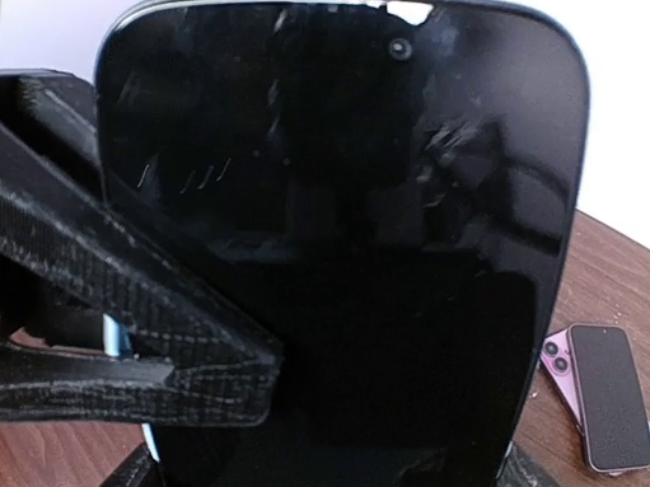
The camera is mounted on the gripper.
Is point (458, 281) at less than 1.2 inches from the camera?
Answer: No
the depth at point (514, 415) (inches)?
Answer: Approximately 2.7 inches.
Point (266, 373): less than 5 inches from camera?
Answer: Yes
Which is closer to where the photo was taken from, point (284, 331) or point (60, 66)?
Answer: Point (284, 331) sits closer.
